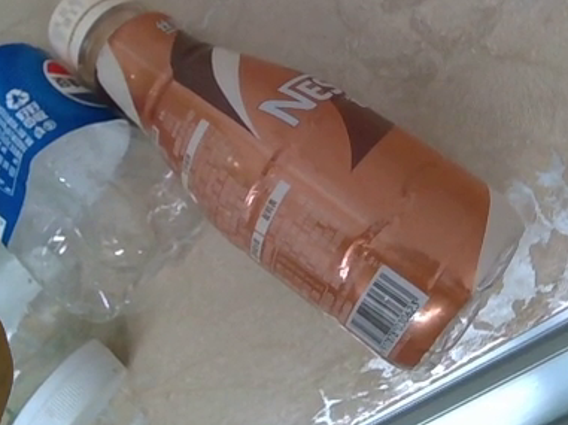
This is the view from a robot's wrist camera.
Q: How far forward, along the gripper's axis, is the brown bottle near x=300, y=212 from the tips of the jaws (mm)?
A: Estimated 61 mm.
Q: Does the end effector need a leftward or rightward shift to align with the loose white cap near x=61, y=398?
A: Left.
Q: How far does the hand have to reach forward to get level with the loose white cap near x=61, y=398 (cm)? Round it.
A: Looks like 7 cm.
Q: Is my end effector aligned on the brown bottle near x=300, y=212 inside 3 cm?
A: yes
